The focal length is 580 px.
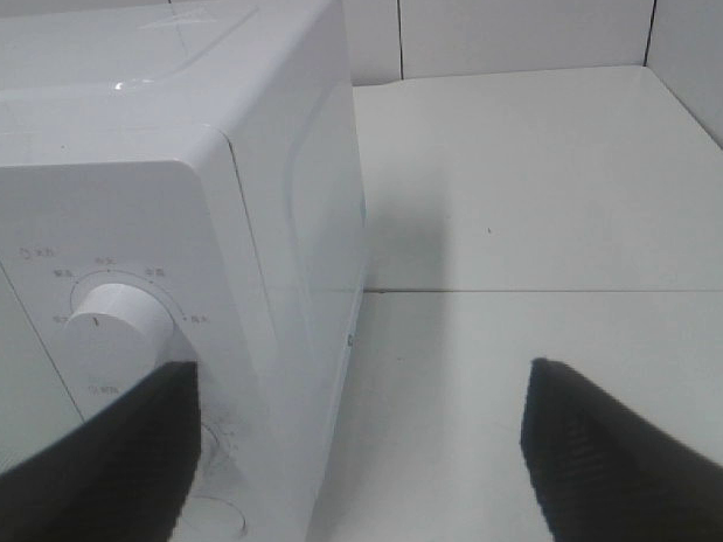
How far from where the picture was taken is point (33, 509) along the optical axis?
2.69 inches

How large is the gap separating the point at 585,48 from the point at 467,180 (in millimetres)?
430

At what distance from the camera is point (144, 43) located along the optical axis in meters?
0.343

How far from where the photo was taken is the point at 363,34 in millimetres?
970

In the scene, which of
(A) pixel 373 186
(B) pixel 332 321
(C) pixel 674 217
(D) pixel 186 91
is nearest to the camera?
(D) pixel 186 91

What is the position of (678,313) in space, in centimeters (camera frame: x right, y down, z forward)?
(26.7, 3.6, 49.9)

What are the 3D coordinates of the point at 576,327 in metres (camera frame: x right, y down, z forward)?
(0.180, 0.047, 0.494)

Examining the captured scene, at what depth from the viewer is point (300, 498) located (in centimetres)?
32.8

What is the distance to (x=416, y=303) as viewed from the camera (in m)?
0.537

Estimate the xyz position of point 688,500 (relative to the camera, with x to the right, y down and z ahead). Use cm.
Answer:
(3.9, 2.7, 7.1)

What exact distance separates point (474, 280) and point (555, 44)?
60.5 centimetres

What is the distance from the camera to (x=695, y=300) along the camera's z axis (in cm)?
51.0

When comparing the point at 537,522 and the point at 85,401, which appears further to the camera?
the point at 537,522

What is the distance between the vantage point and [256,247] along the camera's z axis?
0.256m

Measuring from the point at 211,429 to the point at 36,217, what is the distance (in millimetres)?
123

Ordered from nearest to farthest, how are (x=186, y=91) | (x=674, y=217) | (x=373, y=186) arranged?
(x=186, y=91) → (x=674, y=217) → (x=373, y=186)

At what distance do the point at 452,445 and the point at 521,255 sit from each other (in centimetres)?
24.0

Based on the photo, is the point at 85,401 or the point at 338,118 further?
the point at 338,118

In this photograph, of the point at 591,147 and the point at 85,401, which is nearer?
the point at 85,401

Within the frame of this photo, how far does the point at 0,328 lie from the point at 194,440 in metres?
0.188

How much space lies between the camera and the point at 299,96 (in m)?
0.326

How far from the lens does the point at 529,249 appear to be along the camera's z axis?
0.586 metres

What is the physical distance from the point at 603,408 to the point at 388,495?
30.8cm
